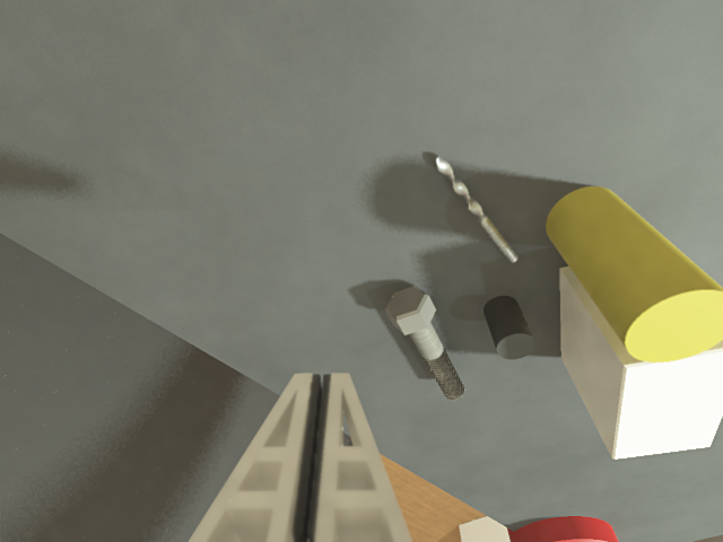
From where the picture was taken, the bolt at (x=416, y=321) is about 17.1 centimeters away.
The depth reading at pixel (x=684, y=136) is 14.0 centimeters.
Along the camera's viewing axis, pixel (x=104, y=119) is 14.0 centimeters out.
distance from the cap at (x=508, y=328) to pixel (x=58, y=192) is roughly 19.5 centimeters
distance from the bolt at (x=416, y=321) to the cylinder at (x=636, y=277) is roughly 8.3 centimeters
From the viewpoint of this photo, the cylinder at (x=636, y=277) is 11.3 centimeters away.
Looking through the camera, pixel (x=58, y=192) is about 15.7 centimeters away.
